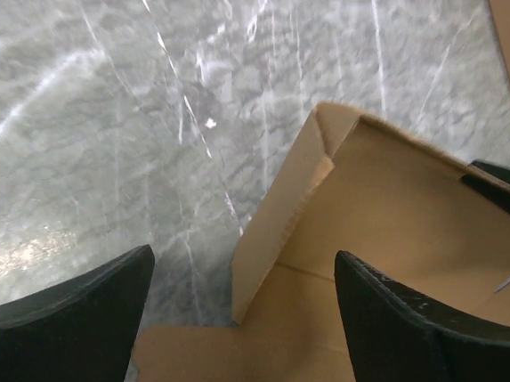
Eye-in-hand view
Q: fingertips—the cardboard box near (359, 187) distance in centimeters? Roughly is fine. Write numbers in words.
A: Seven centimetres.
